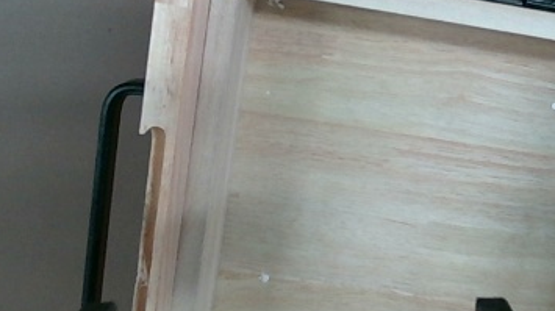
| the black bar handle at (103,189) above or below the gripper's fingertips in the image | above |
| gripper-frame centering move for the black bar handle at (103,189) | 12 cm to the left, 3 cm down |
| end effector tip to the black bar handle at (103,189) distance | 21 cm |
